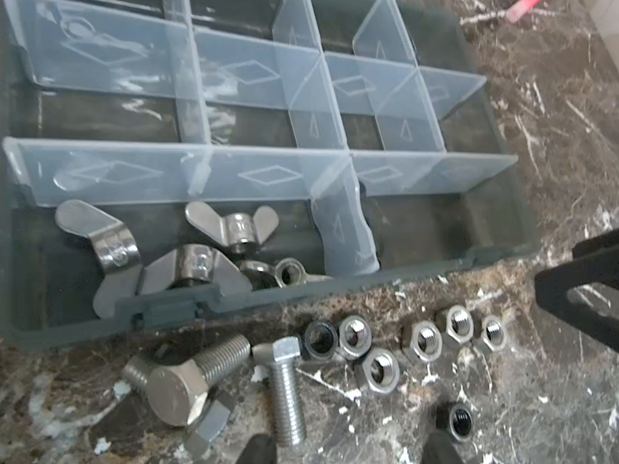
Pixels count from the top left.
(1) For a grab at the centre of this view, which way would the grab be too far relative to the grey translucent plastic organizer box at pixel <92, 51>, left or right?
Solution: Right
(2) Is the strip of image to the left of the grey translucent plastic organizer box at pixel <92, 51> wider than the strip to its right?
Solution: No
